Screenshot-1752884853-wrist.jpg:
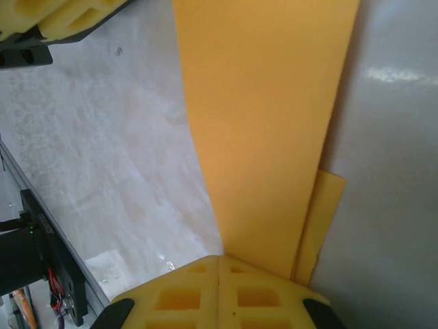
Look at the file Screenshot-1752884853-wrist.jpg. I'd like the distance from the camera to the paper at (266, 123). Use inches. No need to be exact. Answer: 3 in
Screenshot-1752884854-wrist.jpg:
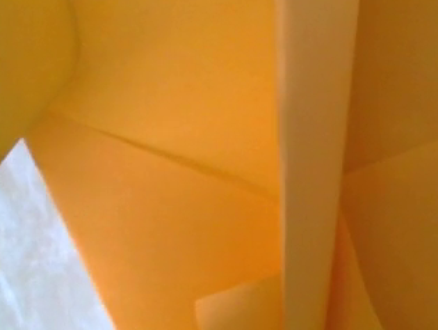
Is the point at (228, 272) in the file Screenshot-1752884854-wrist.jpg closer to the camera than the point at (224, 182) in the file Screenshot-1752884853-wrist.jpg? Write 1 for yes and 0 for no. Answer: 0
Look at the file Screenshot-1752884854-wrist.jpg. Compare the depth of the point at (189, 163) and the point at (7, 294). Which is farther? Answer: the point at (7, 294)
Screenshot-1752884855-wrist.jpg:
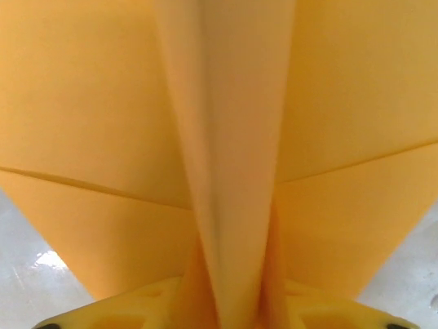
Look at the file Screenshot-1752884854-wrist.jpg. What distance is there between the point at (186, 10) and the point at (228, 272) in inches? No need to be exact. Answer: 2 in
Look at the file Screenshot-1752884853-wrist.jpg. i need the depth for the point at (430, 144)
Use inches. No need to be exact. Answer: 2 in
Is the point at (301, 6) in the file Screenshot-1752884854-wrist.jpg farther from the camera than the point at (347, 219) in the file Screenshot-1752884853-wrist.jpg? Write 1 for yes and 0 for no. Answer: 1
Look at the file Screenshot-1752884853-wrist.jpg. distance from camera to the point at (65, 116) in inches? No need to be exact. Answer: 7 in
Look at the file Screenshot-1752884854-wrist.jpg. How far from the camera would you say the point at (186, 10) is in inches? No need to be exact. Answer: 4 in
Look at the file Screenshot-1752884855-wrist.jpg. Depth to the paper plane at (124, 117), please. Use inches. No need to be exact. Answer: 3 in
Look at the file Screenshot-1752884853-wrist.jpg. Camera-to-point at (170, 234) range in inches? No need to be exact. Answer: 5 in
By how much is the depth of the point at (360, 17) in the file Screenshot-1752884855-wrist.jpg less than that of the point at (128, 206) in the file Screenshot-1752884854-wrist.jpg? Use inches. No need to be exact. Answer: 2 in
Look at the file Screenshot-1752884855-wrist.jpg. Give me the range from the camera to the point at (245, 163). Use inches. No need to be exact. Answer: 3 in
